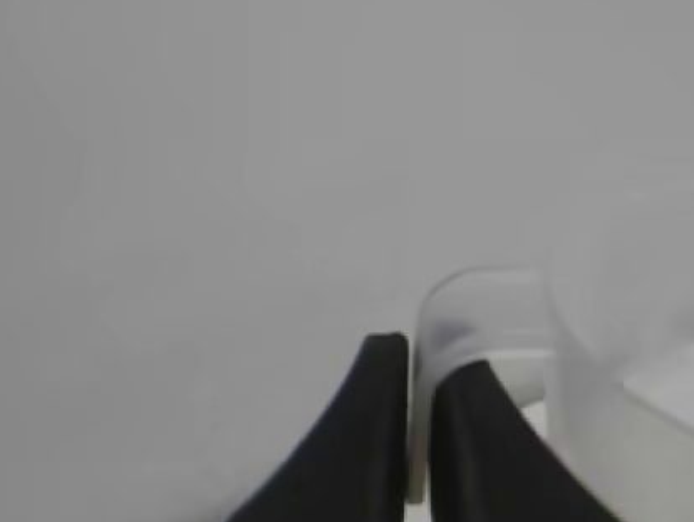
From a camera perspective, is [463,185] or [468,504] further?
[463,185]

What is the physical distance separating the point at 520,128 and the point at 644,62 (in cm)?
6.7

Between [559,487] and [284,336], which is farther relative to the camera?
[284,336]

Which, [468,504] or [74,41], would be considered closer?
[468,504]

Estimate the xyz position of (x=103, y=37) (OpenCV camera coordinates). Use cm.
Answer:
(-8.3, -7.6, 30.0)

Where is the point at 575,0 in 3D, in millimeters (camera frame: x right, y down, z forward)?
(95, -108, 349)

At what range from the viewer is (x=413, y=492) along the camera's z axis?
11.8 centimetres

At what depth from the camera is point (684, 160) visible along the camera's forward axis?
398 millimetres

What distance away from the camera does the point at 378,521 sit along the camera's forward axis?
3.06 inches

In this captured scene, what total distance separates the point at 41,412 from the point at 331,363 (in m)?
0.112

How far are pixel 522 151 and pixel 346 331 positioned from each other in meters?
0.106

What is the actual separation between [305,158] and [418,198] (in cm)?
5.1

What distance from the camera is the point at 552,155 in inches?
14.49

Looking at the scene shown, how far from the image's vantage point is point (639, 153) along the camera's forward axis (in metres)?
0.387

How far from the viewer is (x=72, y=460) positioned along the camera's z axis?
1.157 feet

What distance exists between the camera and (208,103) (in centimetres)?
31.5

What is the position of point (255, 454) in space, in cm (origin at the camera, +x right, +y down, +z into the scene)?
(-3.8, 8.1, 37.8)

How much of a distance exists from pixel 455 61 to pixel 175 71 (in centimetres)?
10.9

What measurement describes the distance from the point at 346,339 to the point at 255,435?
55 mm

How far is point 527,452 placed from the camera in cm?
8.9

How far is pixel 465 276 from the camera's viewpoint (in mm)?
375
